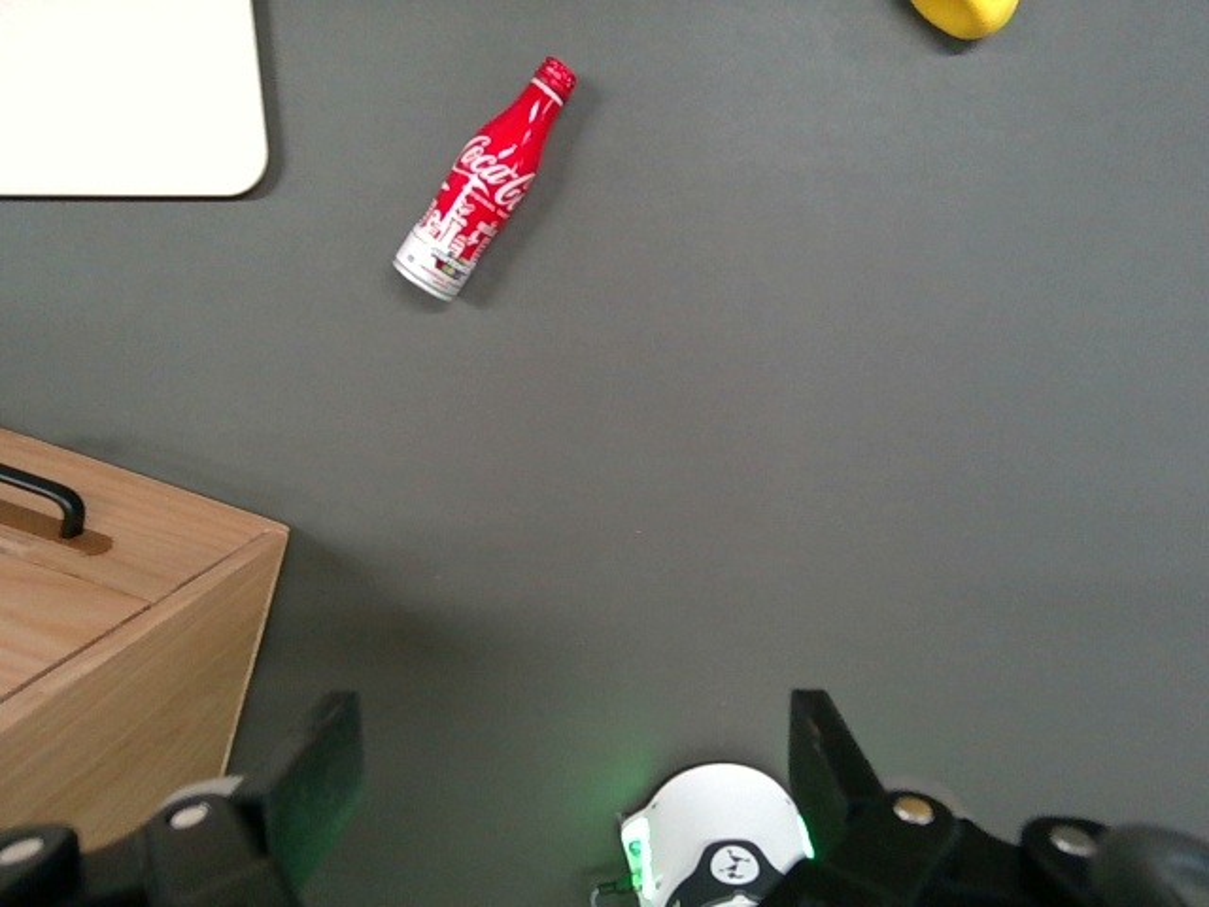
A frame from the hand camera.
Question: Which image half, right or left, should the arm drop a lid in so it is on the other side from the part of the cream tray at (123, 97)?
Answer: Right.

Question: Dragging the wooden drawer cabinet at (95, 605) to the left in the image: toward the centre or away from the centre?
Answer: Away from the centre.

